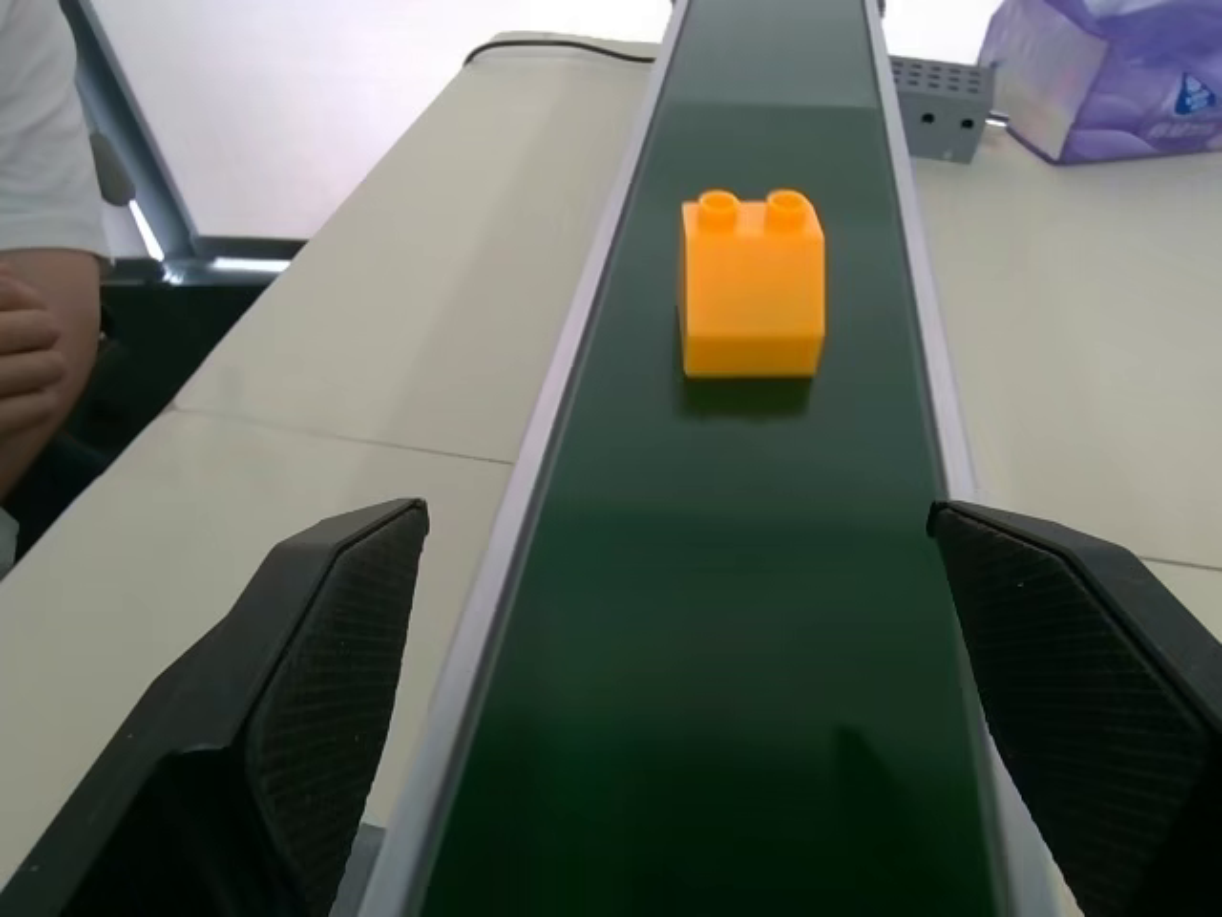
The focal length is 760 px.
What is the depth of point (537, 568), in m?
0.137
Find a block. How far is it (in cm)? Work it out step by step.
Position in the image: (751, 285)
Endpoints: (753, 201), (753, 377)
Size in the image = 377 - 201 = 176 px
Real size ≈ 3.9 cm
Distance from the camera = focal length * real size / size in the image = 760 * 3.9 / 176 = 16.8 cm
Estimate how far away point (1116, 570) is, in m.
0.071
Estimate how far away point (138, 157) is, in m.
0.924
